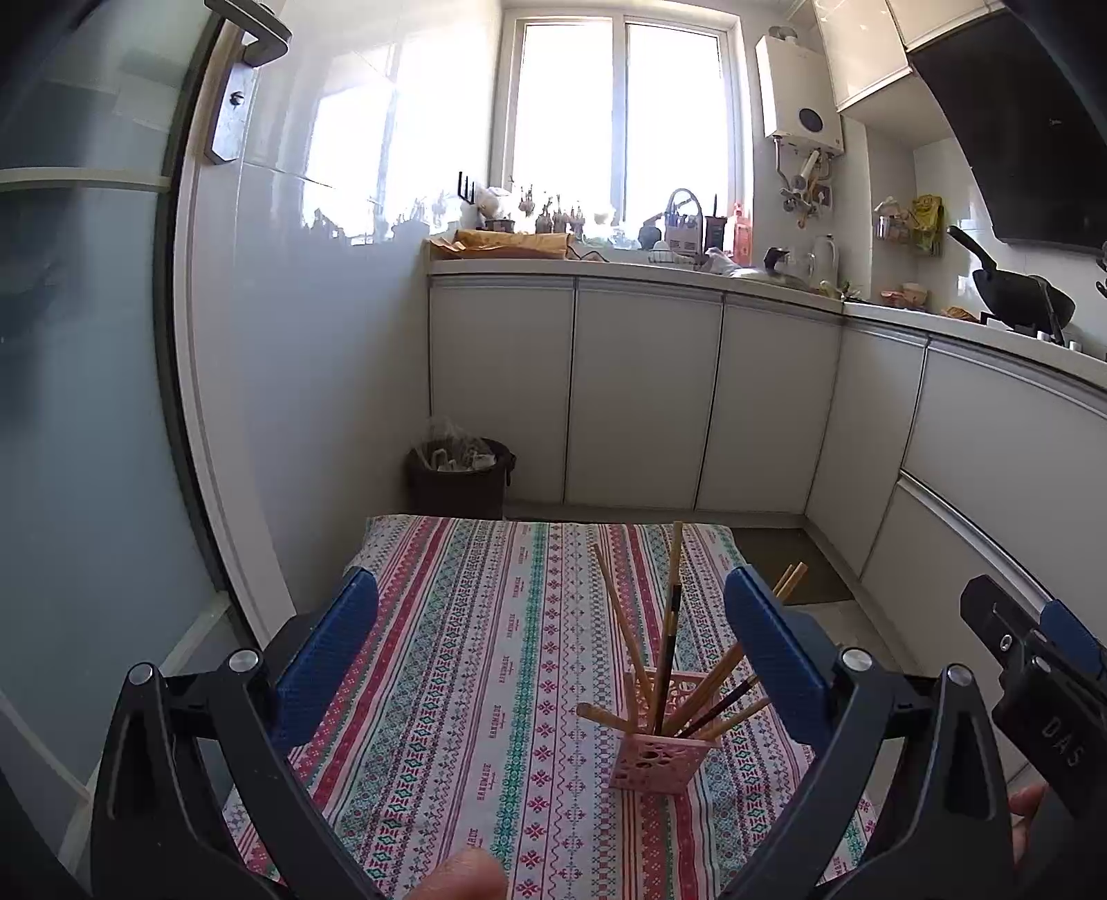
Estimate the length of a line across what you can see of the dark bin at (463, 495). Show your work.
True size: about 26.2 cm
Opposite edges: (406, 475), (510, 479)
Apparent size = sqrt((510 - 406)^2 + (479 - 475)^2) = 104 px
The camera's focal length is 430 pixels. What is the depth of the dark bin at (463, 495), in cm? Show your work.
Depth = focal length * true size / apparent size = 430 * 26.2 / 104 = 108.3 cm
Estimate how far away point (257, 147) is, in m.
0.34
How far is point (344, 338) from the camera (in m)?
0.69
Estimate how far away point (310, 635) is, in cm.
7.0
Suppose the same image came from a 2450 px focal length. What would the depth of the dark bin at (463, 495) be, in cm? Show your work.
Depth = focal length * true size / apparent size = 2450 * 26.2 / 104 = 617.2 cm
